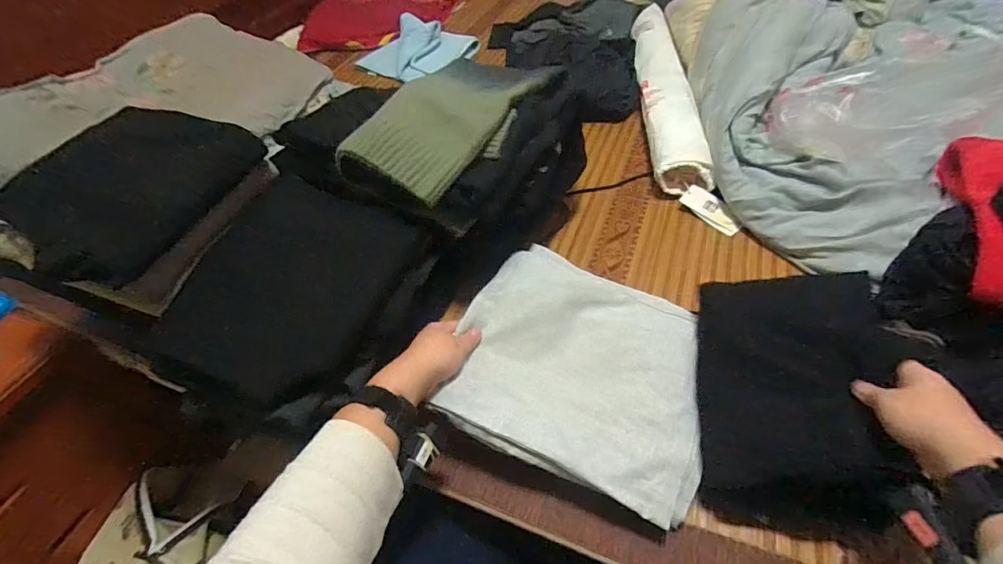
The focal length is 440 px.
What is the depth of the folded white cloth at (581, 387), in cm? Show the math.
Endpoints: (458, 322), (699, 436)
Actual size ≈ 33.6 cm
Apparent size = √((699 - 458)² + (436 - 322)²) = 267 px
Depth = focal length · actual size / apparent size = 440 · 33.6 / 267 = 55.4 cm
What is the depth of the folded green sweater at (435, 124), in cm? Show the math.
Endpoints: (335, 161), (562, 68)
Actual size ≈ 34.9 cm
Apparent size = √((562 - 335)² + (161 - 68)²) = 245 px
Depth = focal length · actual size / apparent size = 440 · 34.9 / 245 = 62.7 cm
